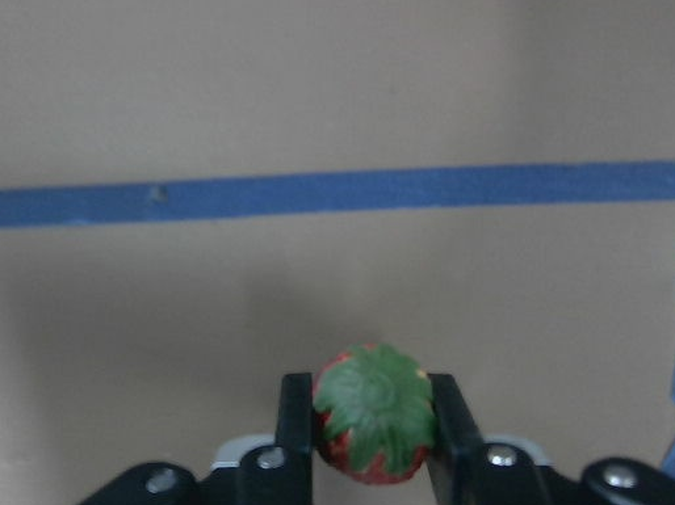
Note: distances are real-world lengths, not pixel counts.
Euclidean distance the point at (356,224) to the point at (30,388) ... 4.0 in.
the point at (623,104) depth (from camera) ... 5.9 in.
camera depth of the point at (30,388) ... 6.6 in.
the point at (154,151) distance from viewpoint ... 5.9 in.
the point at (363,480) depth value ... 5.3 in.
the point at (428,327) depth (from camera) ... 6.5 in.
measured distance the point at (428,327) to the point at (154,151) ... 3.3 in.
